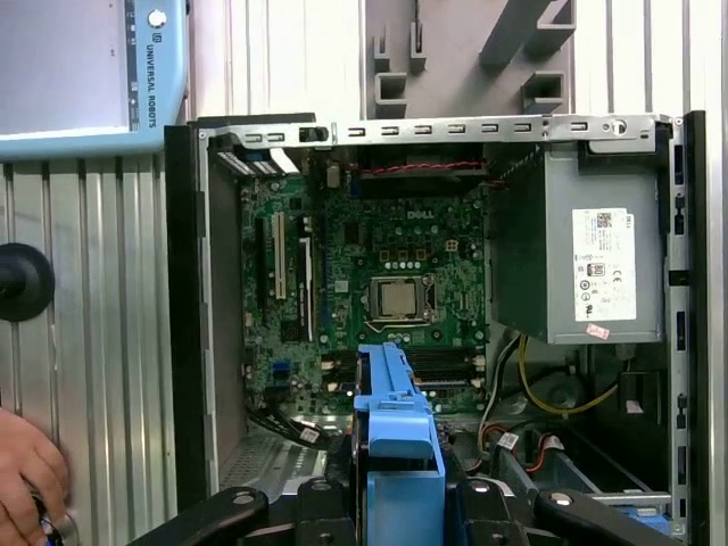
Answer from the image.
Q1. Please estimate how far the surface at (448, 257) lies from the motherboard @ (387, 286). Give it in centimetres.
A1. 6.8 cm.

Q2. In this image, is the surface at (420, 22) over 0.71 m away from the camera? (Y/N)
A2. N.

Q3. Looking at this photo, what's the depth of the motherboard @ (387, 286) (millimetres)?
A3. 448 mm.

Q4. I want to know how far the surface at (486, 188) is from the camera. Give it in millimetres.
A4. 451 mm.

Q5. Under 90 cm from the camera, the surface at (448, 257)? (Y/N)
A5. Y.

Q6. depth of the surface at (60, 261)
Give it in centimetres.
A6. 47.7 cm.

